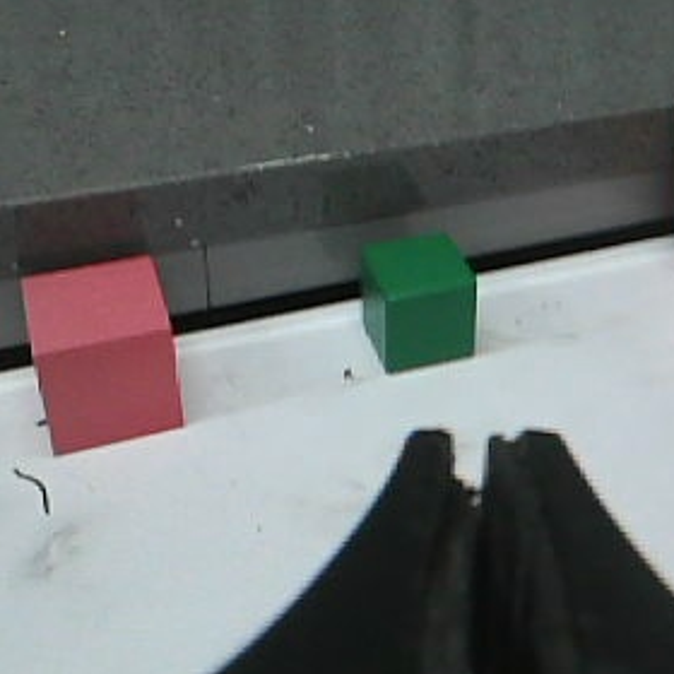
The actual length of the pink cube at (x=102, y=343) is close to 83 mm.
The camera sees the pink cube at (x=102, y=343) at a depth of 523 mm.
